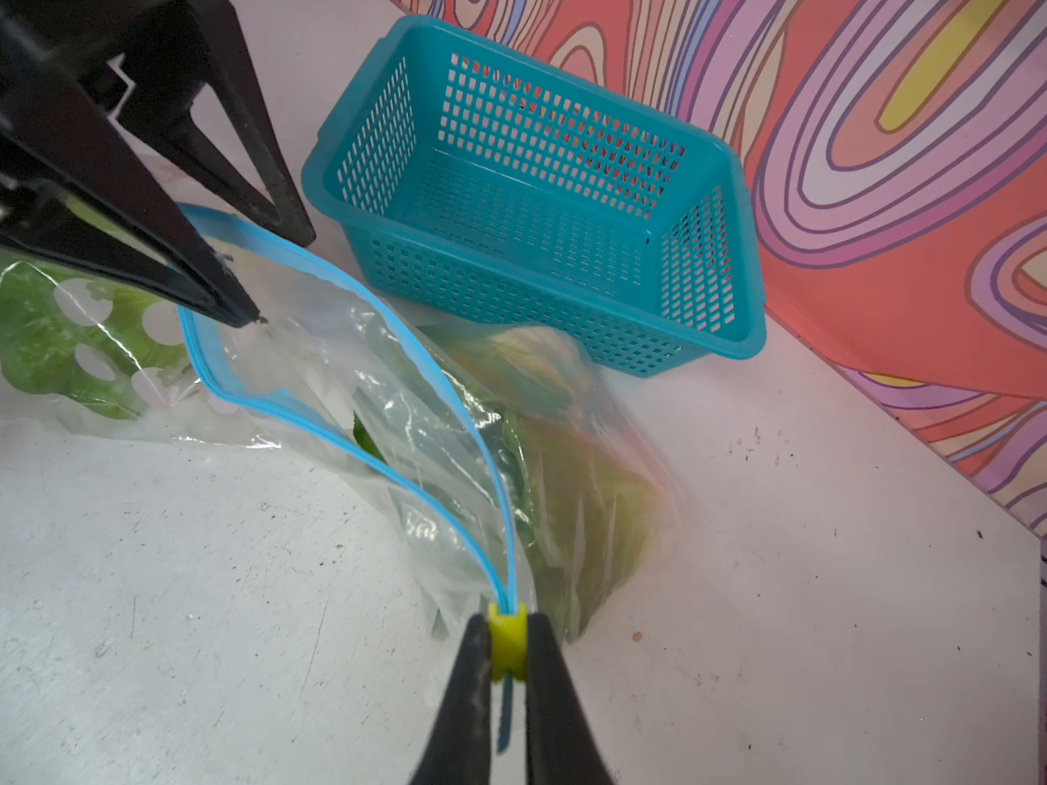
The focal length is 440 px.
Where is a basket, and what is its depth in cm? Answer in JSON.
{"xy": [522, 199], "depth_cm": 50.3}
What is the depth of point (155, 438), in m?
0.295
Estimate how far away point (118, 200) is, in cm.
12.5
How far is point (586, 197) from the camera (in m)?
0.512
